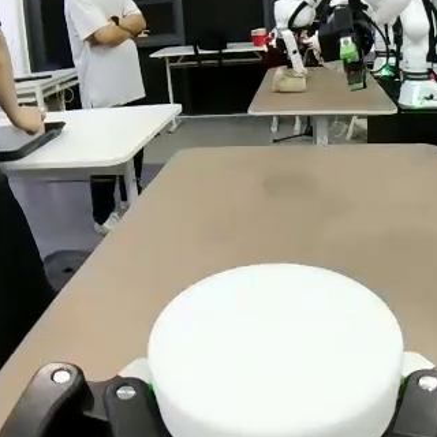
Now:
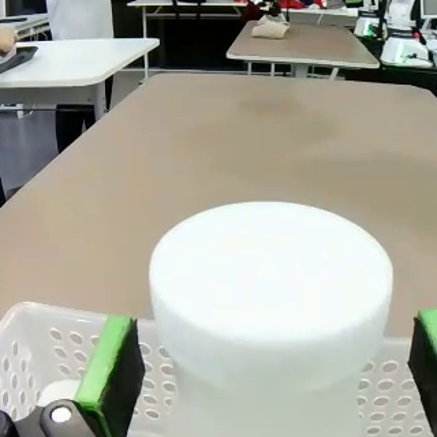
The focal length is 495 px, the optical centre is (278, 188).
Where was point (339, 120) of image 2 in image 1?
[352, 195]
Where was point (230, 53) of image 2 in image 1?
[252, 110]
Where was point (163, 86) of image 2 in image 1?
[189, 163]
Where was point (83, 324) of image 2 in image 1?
out of view
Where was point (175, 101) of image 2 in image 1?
[198, 183]
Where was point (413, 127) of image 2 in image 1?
[421, 196]
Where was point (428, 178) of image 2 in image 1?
[432, 255]
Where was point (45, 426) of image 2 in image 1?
on the gripper
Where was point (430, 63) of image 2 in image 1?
out of view
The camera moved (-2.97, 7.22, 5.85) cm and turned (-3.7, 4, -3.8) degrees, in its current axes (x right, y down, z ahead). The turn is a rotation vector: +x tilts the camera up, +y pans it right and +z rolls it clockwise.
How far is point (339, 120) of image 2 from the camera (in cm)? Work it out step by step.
In image 1: (352, 195)
Lens distortion: small
Corrected for the turn = (352, 195) rotated by (3.7, -4, 3.8) degrees = (317, 167)
Shift in y = 167 - 120 = 47 px
Pixels from centre = 167 - 188 = -21 px
Depth = (focal length * move down - pixels from centre * move ahead) / shift = (495 * 7.22 - (-21) * 5.85) / 47 = (3573.9 - (-122.85)) / 47 = 3696.75 / 47 = 78.7 cm
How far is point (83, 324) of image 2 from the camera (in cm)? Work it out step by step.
In image 1: out of view, so can't triangulate
Depth ≈ 22.2 cm
